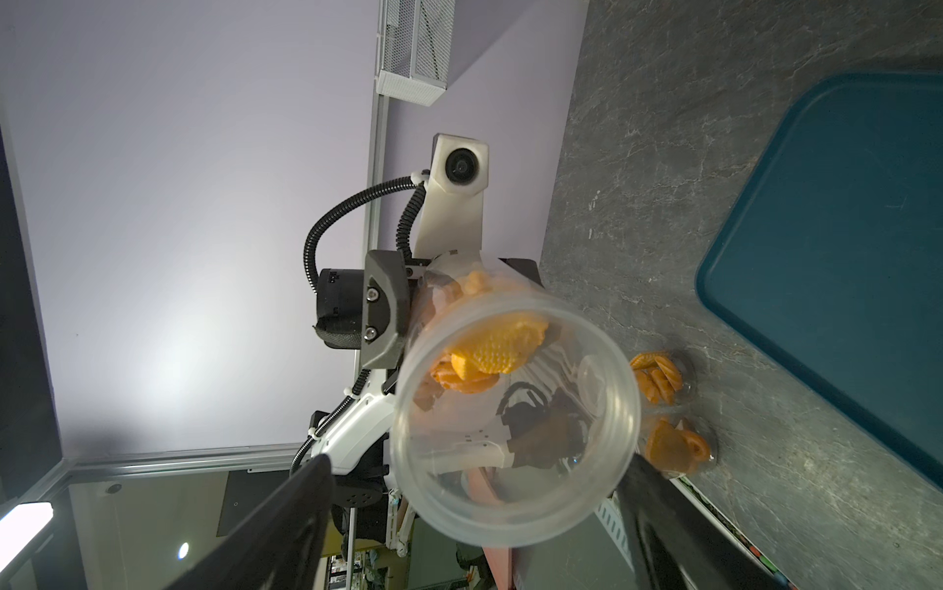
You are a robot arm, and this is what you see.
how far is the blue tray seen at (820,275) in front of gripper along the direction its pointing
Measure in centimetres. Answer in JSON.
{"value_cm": 19.9}

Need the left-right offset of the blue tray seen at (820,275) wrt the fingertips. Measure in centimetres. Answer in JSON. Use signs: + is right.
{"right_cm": 29.8}

